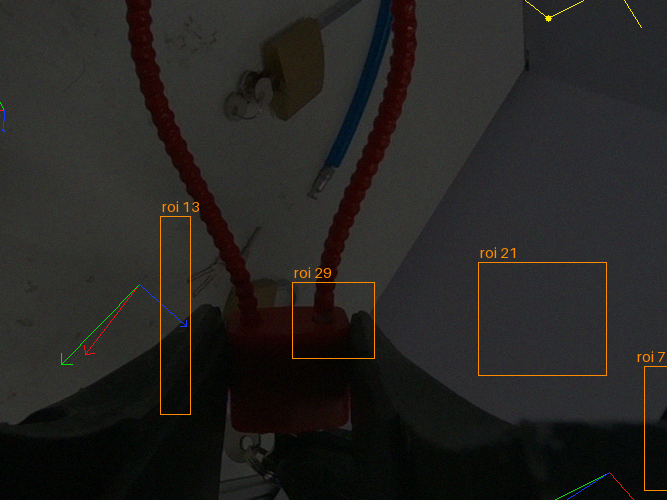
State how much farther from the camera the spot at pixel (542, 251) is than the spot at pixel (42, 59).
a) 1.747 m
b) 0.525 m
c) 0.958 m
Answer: b
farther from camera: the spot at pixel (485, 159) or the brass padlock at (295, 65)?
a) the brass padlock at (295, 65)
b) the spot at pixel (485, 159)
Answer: b
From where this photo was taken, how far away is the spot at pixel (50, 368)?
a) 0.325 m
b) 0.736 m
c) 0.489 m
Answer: a
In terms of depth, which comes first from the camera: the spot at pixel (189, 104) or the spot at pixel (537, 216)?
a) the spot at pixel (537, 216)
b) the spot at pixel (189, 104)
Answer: b
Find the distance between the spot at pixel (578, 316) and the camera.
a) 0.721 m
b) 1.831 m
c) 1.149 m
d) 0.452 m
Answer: a
